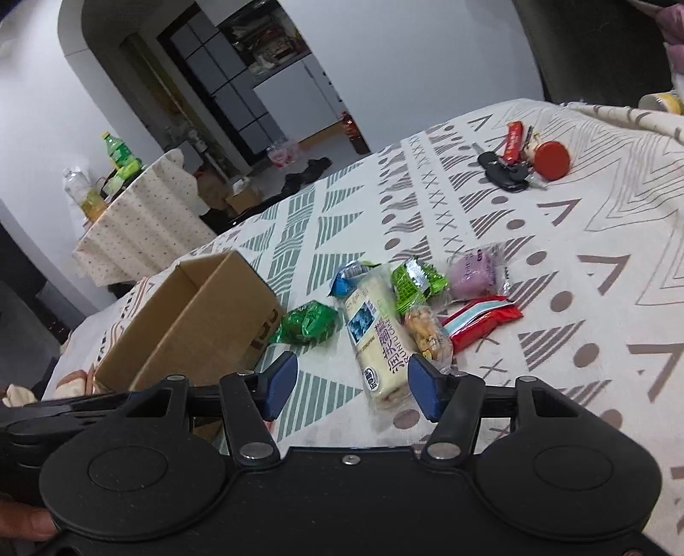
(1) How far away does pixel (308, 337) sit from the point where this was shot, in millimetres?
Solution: 270 millimetres
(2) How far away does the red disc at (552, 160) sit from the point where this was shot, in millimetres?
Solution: 256 millimetres
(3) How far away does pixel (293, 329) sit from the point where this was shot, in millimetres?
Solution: 279 millimetres
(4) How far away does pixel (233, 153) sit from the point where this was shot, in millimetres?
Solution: 3151 millimetres
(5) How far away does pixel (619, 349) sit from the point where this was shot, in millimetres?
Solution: 138 millimetres
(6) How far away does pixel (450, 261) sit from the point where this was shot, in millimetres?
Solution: 269 millimetres
